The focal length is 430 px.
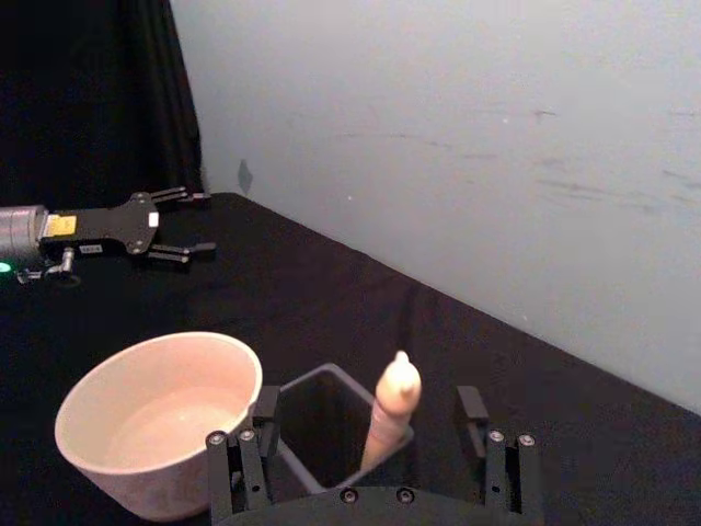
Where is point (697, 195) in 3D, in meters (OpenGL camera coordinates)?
(0.252, 0.049, -0.308)

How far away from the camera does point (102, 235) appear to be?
390mm

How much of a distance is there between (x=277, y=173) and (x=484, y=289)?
1.453 feet

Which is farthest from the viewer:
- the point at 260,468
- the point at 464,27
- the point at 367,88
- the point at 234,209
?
the point at 234,209

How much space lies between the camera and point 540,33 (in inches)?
13.95

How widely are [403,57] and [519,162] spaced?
0.583ft

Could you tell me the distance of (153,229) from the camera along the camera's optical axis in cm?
40.3

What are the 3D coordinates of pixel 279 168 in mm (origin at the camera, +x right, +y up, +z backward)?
(-120, 168, -761)

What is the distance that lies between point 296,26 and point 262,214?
0.331 metres

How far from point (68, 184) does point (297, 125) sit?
551 mm

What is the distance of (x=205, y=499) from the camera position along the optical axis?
264 millimetres

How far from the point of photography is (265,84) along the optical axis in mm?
710

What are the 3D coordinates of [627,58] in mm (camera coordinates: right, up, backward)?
(205, 151, -314)

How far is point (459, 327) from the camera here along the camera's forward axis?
18.19 inches

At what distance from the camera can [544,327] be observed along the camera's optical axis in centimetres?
44.4

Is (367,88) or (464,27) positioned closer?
(464,27)

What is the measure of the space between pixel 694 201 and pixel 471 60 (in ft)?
0.735

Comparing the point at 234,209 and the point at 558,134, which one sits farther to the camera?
the point at 234,209

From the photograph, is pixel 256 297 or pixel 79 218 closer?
pixel 79 218

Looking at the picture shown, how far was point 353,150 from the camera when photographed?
590 millimetres

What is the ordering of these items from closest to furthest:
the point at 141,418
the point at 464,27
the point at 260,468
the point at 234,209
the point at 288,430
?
the point at 260,468
the point at 288,430
the point at 141,418
the point at 464,27
the point at 234,209

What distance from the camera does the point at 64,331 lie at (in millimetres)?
487

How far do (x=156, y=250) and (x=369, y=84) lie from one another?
31.8 cm
